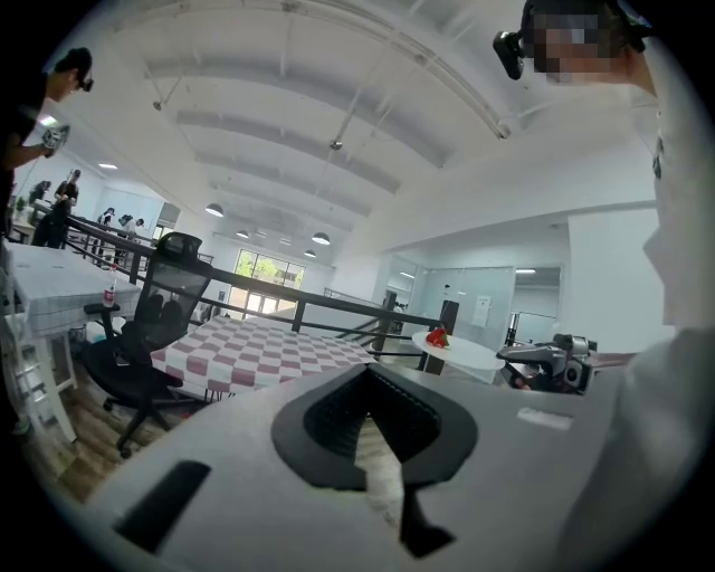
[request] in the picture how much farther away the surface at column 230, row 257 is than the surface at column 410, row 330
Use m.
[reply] 0.97 m
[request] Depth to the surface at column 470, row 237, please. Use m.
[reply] 2.16 m
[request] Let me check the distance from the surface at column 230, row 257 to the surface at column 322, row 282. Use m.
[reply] 4.06 m
